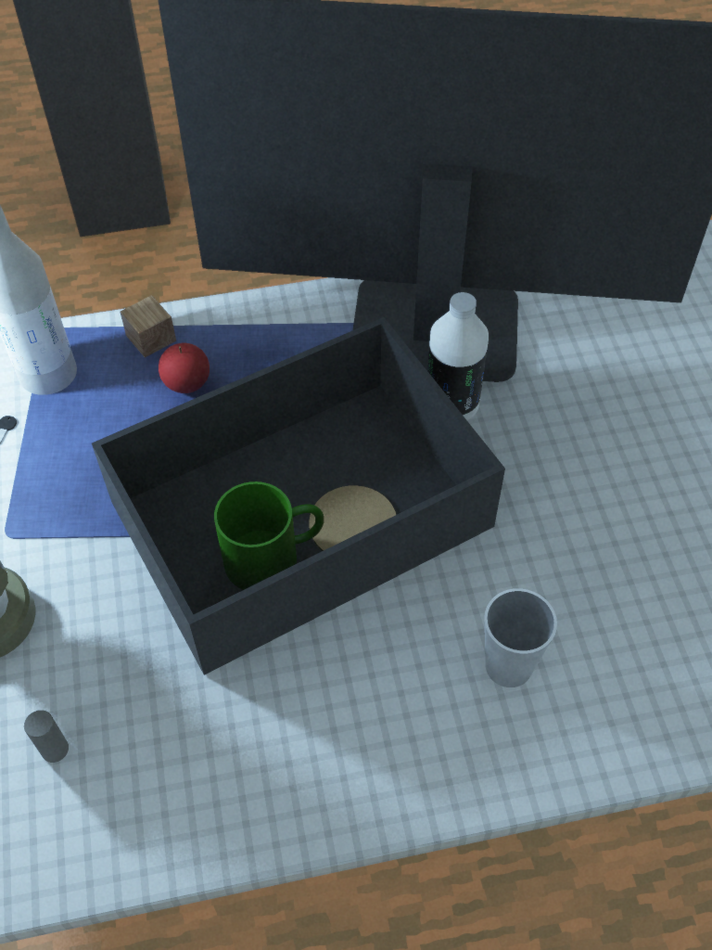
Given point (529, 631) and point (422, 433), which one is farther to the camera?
point (422, 433)

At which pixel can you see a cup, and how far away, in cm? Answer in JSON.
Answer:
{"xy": [517, 631], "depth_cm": 116.9}

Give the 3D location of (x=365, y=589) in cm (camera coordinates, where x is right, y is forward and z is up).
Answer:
(1.1, 122.7, -13.0)

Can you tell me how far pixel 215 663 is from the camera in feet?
3.838

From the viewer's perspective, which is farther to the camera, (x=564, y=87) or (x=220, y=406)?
(x=220, y=406)

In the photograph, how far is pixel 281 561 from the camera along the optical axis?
119.5 centimetres

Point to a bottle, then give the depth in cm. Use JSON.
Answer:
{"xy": [459, 353], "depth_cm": 126.8}

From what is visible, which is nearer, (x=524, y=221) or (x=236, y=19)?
(x=236, y=19)

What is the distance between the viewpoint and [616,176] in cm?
122.0

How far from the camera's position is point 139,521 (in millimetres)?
1147

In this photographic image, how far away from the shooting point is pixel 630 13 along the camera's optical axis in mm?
3426

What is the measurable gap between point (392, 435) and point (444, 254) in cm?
23.1

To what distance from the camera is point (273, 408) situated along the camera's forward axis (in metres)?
1.320

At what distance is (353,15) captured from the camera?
3.581ft

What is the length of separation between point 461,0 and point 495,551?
2.738 m

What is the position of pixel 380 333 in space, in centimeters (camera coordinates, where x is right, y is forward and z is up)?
(3.0, 132.1, 17.3)

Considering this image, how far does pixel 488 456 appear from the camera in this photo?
1.193m

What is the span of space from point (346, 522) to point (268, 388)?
185 millimetres

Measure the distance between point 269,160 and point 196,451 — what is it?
35.1 centimetres
